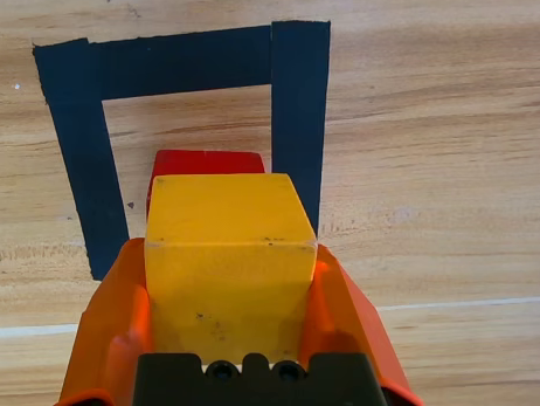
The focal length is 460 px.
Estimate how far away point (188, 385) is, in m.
0.074
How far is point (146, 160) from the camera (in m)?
0.181
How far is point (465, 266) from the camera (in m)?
0.207
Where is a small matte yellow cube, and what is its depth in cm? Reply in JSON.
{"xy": [230, 248], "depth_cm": 10.8}
